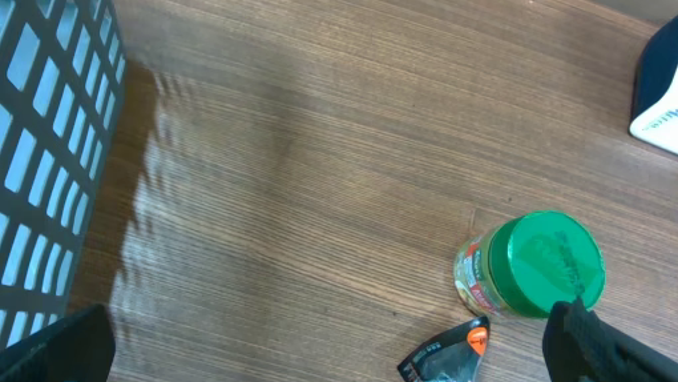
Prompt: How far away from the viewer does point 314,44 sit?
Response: Around 0.393 metres

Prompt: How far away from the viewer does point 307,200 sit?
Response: Around 0.345 metres

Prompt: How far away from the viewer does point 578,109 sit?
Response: Around 0.419 metres

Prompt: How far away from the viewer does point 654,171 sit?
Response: Around 0.411 metres

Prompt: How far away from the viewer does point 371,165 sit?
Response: Around 0.364 metres

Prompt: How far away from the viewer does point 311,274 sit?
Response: Around 0.327 metres

